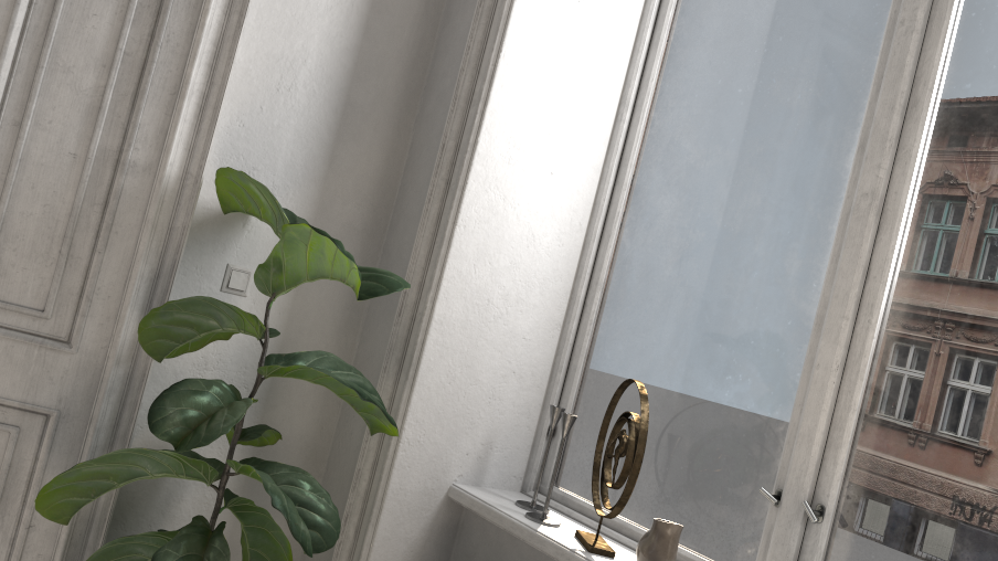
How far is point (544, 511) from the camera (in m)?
2.533
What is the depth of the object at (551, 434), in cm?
270.9
